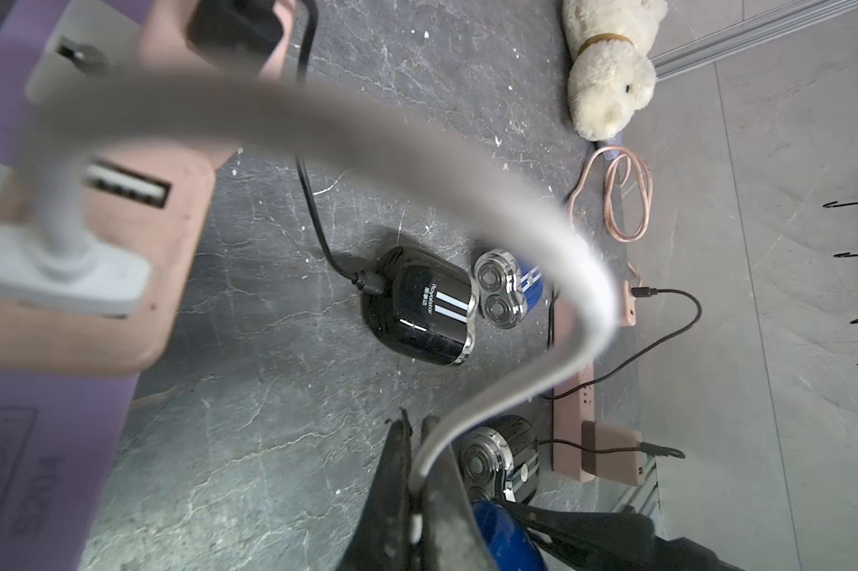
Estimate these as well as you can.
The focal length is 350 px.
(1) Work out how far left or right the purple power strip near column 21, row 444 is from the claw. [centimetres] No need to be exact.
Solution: left 9
